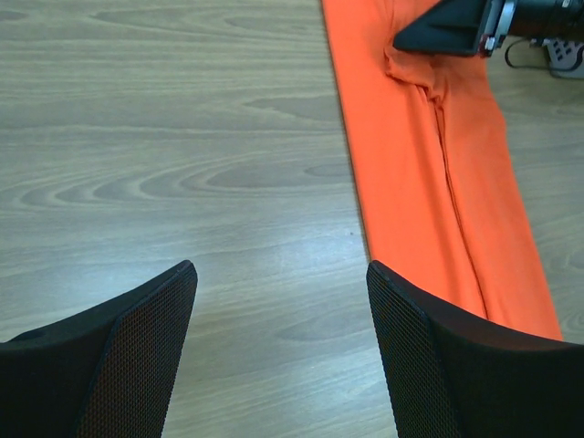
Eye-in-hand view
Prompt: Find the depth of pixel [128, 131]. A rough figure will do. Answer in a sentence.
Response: Along the camera's viewing axis, pixel [128, 131] is 311 mm out.

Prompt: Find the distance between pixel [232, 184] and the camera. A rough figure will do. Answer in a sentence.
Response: Pixel [232, 184] lies at roughly 329 mm from the camera.

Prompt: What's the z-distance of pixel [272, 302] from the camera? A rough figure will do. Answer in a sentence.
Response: The range from the camera to pixel [272, 302] is 318 mm.

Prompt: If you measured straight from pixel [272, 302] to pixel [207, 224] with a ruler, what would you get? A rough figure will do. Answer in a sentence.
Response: Pixel [272, 302] and pixel [207, 224] sit about 90 mm from each other.

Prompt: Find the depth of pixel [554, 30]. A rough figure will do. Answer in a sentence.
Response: Pixel [554, 30] lies at roughly 330 mm from the camera.

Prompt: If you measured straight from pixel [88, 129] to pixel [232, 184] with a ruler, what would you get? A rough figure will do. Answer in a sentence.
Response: Between pixel [88, 129] and pixel [232, 184], the distance is 129 mm.

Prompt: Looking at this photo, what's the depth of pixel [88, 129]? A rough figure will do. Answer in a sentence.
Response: The picture puts pixel [88, 129] at a depth of 302 mm.

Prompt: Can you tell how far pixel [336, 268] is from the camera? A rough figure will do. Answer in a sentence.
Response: Along the camera's viewing axis, pixel [336, 268] is 342 mm out.

